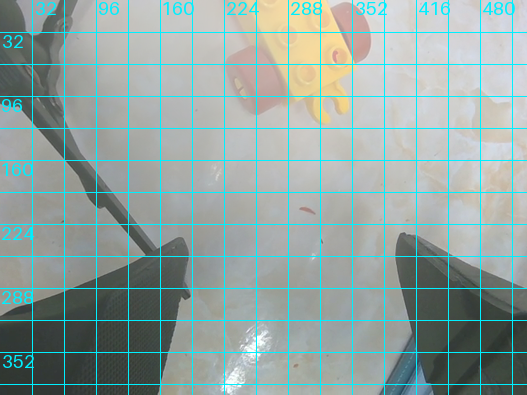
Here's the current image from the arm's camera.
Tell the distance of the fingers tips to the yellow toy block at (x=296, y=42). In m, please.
0.081 m.
